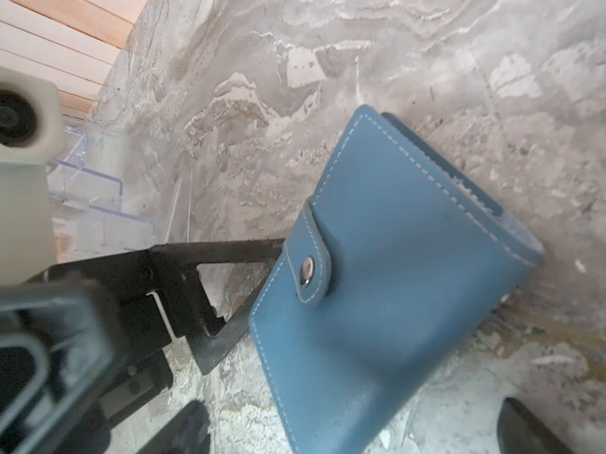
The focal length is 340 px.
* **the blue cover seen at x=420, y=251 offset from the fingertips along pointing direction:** 0.6 inches
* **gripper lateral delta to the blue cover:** Right 0.8 inches
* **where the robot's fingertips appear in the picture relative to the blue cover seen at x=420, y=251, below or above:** Below
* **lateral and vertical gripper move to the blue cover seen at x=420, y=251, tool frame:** Right 0.8 inches and up 1.6 inches
